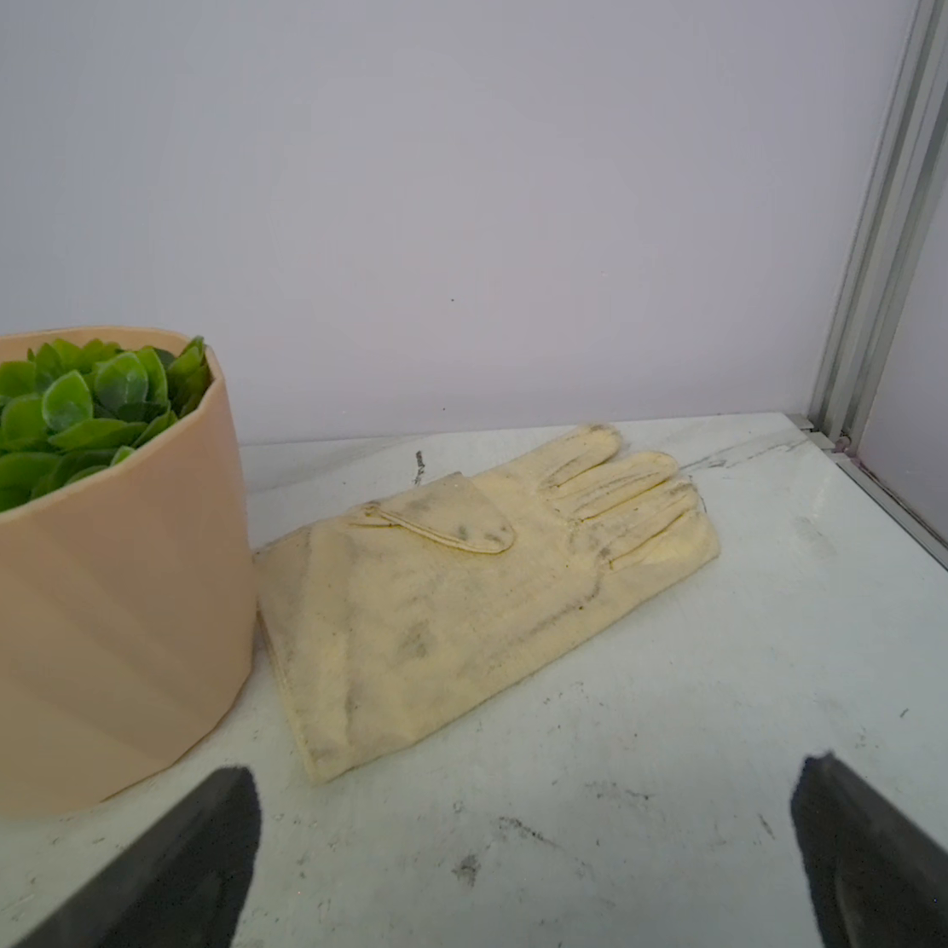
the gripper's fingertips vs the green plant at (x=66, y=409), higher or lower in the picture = lower
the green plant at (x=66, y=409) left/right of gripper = left
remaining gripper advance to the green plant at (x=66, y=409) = 10.0 centimetres
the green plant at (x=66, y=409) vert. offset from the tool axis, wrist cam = 2.3 centimetres up
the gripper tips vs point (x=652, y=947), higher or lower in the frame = higher
